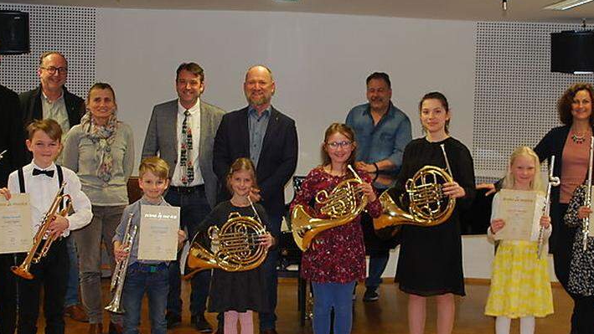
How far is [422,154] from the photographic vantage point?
5.53m

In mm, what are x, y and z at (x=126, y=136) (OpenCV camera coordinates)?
(-1160, -205, 6450)

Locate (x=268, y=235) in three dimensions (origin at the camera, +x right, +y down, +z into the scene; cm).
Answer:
(-16, 39, 526)

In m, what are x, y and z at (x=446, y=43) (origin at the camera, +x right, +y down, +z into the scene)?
(1.44, -1.19, 8.99)

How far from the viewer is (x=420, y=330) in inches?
225

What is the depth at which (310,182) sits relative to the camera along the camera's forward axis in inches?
210

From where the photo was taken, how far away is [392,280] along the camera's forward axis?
29.5 feet

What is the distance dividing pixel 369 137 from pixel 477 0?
1380 millimetres

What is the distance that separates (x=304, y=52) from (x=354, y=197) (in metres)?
3.95

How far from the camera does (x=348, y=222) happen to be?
17.3ft

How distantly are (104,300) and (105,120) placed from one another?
7.07 feet

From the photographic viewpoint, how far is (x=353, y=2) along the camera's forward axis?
7.76 meters

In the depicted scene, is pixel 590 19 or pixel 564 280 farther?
pixel 590 19

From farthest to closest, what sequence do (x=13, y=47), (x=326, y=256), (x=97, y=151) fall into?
(x=13, y=47) > (x=97, y=151) > (x=326, y=256)

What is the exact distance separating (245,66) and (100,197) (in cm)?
294

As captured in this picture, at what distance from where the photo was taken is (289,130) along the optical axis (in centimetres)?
621

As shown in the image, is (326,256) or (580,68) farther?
(580,68)

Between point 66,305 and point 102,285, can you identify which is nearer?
point 66,305

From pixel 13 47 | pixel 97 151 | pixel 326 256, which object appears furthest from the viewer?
pixel 13 47

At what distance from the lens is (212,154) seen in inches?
251

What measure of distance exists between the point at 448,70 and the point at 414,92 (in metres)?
0.40

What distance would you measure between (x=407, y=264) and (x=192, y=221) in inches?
64.2

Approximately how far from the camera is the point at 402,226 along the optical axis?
5.67 metres
